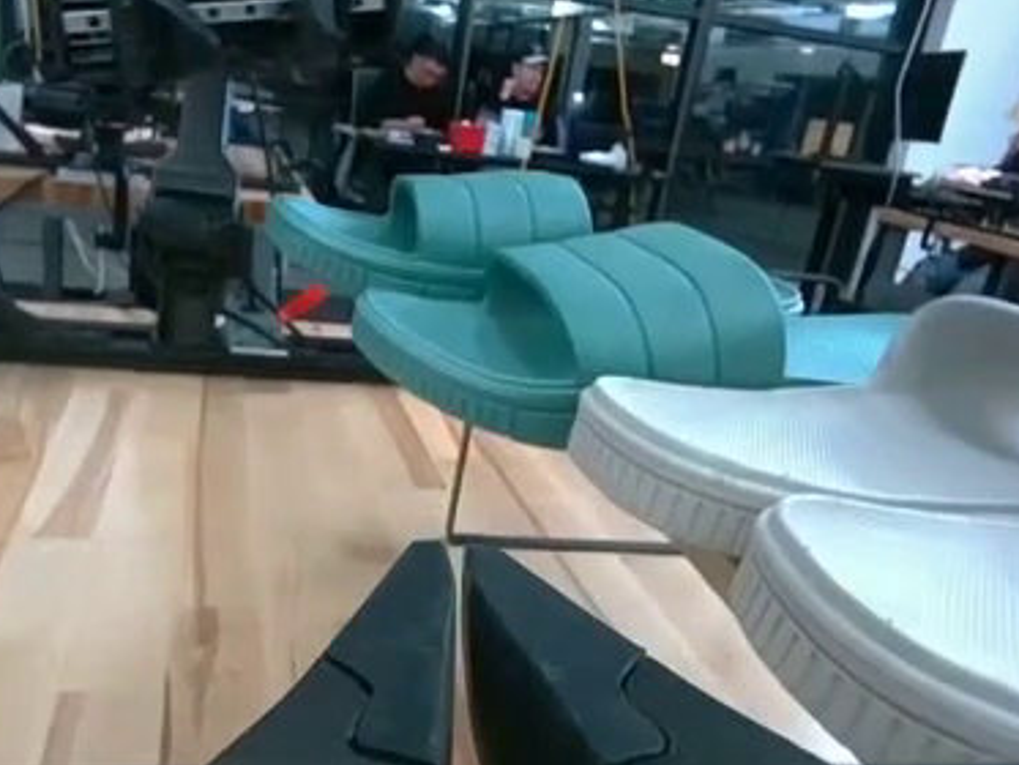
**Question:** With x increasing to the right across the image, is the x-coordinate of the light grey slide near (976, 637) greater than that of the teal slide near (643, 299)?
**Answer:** Yes.

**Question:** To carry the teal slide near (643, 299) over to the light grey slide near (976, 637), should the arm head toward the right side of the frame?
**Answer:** Yes.

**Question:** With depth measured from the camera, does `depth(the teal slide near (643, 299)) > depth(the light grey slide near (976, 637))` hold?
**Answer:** Yes.

